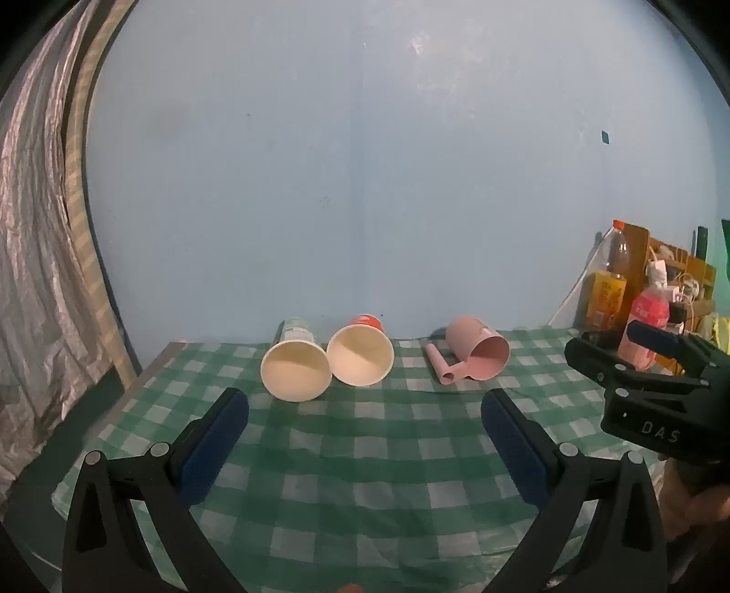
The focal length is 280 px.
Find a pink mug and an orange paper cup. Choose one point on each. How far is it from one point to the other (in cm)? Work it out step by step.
Pink mug: at (487, 359), depth: about 40.2 cm
Orange paper cup: at (361, 355), depth: about 40.7 cm
Gap in the image plane: about 19.8 cm
Depth gap = 40.7 - 40.2 = 0.5 cm
Straight-line distance = sqrt(gap in the image plane^2 + depth gap^2) = sqrt(19.8^2 + 0.5^2) = 19.8 cm
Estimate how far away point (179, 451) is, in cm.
6.0
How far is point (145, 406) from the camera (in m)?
0.284
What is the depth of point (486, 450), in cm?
25.7
